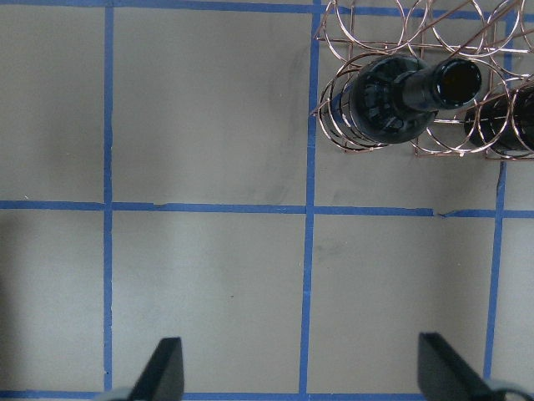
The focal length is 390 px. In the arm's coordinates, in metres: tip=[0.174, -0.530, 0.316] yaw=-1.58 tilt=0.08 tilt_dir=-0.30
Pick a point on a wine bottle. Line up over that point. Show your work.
Wine bottle: pixel (397, 93)
Where the gripper would land: (273, 244)
Offset right in the picture ≈ 0.083 m
Offset up in the picture ≈ 0.132 m
Picture right, in the arm's axes = (cos(yaw), sin(yaw)) = (cos(-1.58), sin(-1.58)) = (-0.009, -1.000)
Picture up, in the arm's axes = (-sin(yaw), cos(yaw)) = (1.000, -0.009)
Move = offset right * picture right + offset up * picture up = 0.083 * (-0.009, -1.000) + 0.132 * (1.000, -0.009) = (0.131, -0.084) m
Target = tip + move = (0.174, -0.530) + (0.131, -0.084) = (0.305, -0.614) m
Length of the move = sqrt(0.131^2 + (-0.084)^2) = 0.156 m
Lined up already (within 0.02 m)? 0.156 >= 0.02, so no
